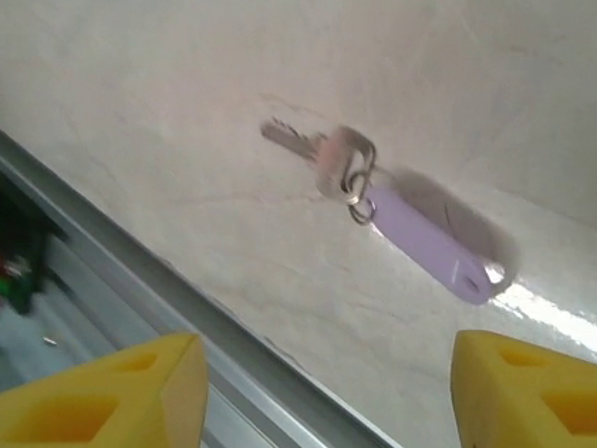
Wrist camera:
The keys at (384, 212) is located 9 centimeters from the end effector's fingertips.
